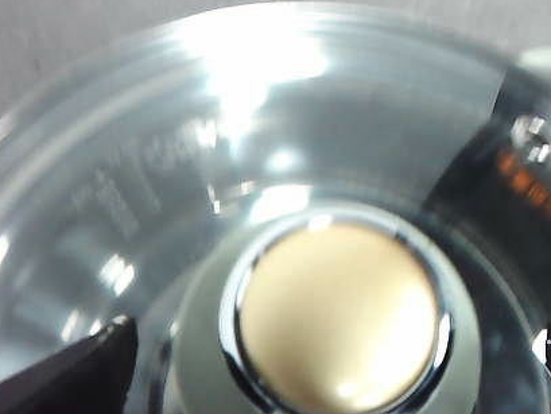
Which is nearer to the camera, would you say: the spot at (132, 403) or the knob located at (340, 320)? knob located at (340, 320)
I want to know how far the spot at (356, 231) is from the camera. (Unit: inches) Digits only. 5.0
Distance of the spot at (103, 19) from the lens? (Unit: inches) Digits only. 15.4
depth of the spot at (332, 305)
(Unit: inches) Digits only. 4.6
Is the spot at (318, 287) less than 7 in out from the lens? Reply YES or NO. YES
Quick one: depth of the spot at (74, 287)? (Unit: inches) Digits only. 8.6
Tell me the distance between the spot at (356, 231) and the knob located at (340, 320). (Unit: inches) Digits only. 0.8
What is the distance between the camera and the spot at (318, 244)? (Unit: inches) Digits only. 4.9
